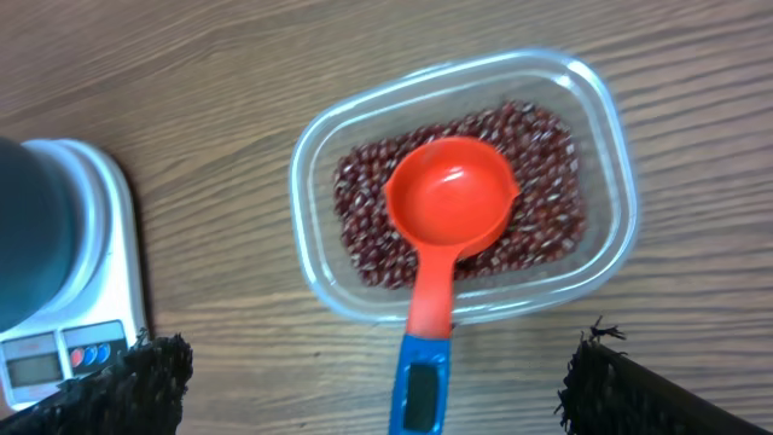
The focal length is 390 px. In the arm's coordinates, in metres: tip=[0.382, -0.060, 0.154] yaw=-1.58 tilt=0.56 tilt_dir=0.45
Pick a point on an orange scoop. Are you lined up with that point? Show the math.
Orange scoop: at (449, 199)
Going straight down, the gripper lands at: (434, 307)
Error right in the picture ≈ 0.002 m
Error up in the picture ≈ 0.053 m
Picture right, in the arm's axes = (cos(yaw), sin(yaw)) = (cos(-1.58), sin(-1.58)) = (-0.009, -1.000)
Picture up, in the arm's axes = (-sin(yaw), cos(yaw)) = (1.000, -0.009)
Move = error right · picture right + error up · picture up = 0.002 · (-0.009, -1.000) + 0.053 · (1.000, -0.009) = (0.053, -0.002) m
Target = tip + move = (0.382, -0.060) + (0.053, -0.002) = (0.435, -0.062) m
Distance to move = √(0.053² + (-0.002)²) = 0.053 m
Lined up (within 0.02 m)? 0.053 ≥ 0.02, so no
